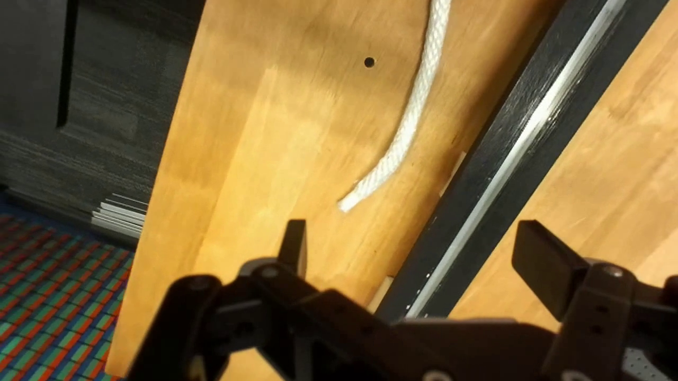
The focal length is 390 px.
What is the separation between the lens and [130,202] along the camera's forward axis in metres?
1.289

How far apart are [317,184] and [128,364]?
0.391 meters

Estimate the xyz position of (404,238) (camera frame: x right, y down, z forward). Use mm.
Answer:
(71, 52, 433)

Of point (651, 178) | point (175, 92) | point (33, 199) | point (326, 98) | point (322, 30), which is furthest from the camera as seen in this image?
point (33, 199)

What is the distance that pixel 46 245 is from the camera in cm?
109.1

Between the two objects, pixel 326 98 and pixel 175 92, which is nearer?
pixel 326 98

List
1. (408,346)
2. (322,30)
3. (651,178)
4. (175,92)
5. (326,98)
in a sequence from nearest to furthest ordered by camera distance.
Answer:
(408,346), (322,30), (326,98), (651,178), (175,92)

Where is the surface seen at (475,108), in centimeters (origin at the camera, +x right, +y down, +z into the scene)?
(12.7, -7.9, 36.7)

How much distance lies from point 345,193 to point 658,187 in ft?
1.045

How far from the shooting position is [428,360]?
0.072m

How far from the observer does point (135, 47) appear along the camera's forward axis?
1.083m

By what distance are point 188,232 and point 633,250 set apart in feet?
1.625

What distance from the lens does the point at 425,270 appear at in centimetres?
37.8

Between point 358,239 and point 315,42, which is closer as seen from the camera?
point 315,42

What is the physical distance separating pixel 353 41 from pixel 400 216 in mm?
185

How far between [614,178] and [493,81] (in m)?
0.167

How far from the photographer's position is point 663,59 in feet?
1.123

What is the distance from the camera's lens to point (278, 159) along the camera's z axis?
1.299 ft

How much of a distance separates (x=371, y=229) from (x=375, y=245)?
0.022 m

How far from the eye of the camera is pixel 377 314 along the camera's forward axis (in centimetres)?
40.6

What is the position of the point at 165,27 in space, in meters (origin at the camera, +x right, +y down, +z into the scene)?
(-0.476, -0.448, 1.057)

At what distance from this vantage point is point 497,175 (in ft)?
1.099
